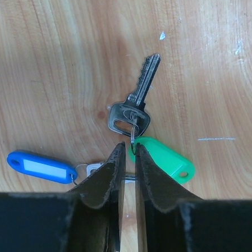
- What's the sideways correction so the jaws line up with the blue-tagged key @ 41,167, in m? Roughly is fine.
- 0.06 meters to the left, more or less.
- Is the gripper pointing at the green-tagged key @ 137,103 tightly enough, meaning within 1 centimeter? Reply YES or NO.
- NO
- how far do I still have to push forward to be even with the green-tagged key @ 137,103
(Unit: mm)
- 17 millimeters forward.
